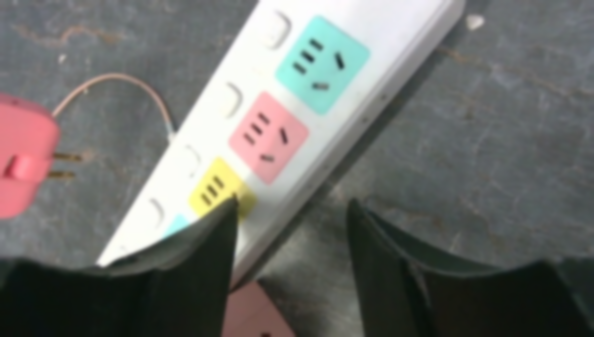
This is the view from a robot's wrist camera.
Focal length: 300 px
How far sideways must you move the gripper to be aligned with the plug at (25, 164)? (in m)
Probably 0.141 metres to the left.
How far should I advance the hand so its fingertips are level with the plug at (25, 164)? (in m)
It's 0.020 metres.
